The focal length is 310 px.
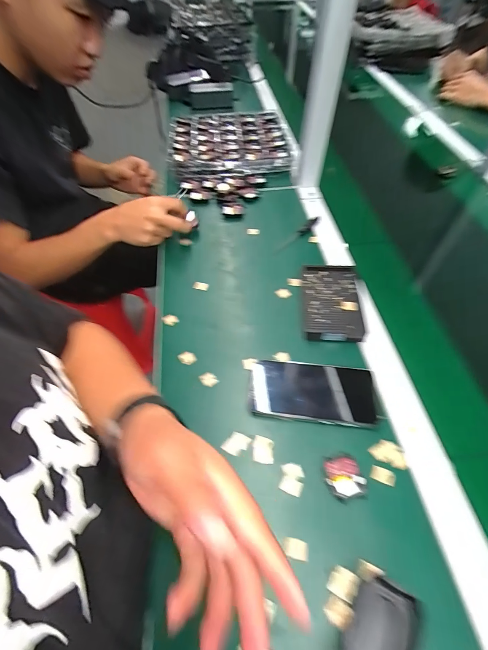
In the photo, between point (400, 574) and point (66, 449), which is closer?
point (66, 449)

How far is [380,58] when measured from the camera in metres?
1.14

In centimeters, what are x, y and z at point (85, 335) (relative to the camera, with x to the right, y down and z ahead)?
(-18.8, 1.2, 36.3)

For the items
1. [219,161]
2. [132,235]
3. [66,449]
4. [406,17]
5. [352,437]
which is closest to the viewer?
[66,449]

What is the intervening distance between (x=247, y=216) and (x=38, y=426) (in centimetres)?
52.5

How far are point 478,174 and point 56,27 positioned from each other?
0.89 meters

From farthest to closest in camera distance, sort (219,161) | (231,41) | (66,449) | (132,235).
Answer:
(231,41), (219,161), (132,235), (66,449)

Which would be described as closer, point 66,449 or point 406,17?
point 66,449

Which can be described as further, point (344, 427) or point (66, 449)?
point (344, 427)

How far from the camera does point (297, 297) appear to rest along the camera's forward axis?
503 millimetres

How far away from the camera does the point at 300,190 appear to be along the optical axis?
2.243 feet

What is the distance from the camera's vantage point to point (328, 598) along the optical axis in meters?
0.29

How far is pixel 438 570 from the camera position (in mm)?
296

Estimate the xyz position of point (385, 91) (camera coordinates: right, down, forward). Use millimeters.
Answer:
(553, -912, 1199)

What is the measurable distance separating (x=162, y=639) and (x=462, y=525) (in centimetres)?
32.7

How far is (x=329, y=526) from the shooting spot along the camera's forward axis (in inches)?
12.91

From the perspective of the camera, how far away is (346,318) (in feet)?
1.52

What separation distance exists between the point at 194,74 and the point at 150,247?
740 millimetres

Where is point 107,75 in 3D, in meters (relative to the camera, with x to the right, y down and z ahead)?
(-0.498, -0.914, 1.123)

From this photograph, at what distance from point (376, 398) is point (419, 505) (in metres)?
0.13

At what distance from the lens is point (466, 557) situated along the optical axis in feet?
1.05

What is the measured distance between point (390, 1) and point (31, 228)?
1678 millimetres

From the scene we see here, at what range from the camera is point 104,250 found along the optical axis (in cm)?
58.5
